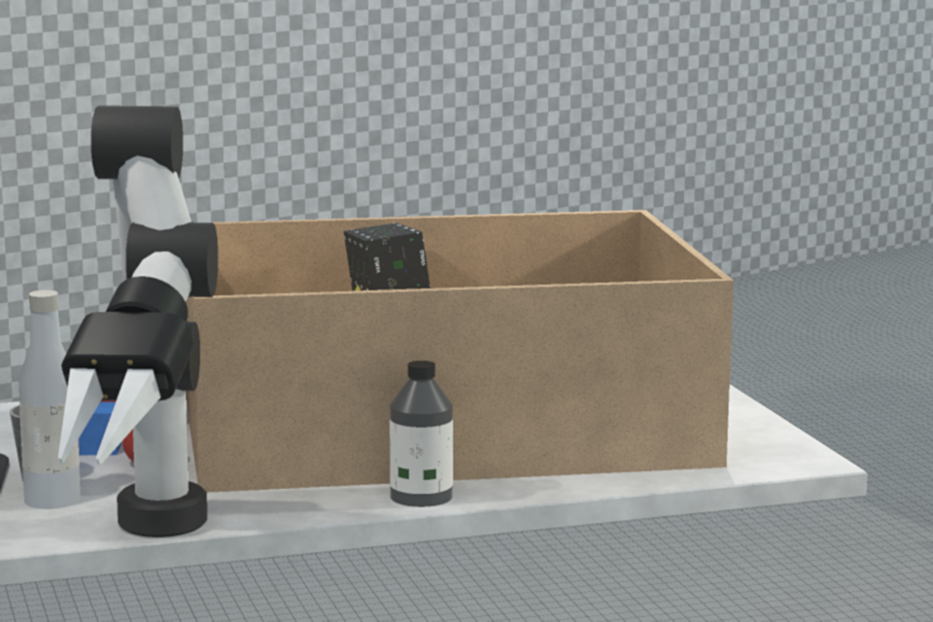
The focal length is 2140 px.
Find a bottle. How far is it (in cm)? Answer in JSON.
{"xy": [421, 440], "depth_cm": 229.4}
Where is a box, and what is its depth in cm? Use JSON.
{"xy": [387, 258], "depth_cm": 246.8}
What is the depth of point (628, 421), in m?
2.417
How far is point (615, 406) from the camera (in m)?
2.410
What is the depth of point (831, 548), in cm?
439.7
